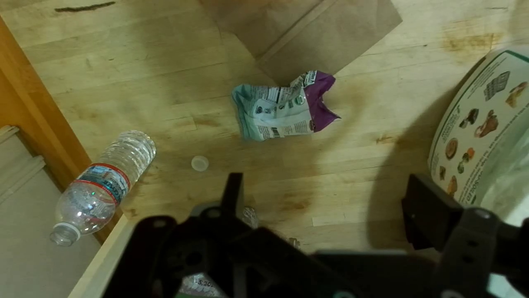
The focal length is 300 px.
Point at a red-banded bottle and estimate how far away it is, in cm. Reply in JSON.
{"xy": [103, 188], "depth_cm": 36.7}
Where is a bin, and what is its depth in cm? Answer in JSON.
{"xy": [481, 128], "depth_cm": 33.0}
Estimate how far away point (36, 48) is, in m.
0.416
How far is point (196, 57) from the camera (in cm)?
40.6
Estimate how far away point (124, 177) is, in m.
0.400
